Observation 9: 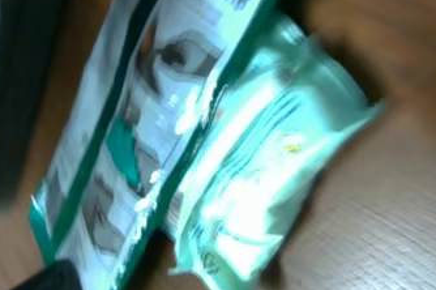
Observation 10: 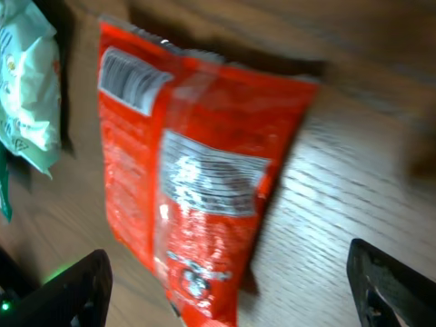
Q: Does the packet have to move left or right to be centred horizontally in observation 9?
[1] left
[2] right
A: [1]
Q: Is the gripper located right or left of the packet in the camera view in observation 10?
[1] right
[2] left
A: [1]
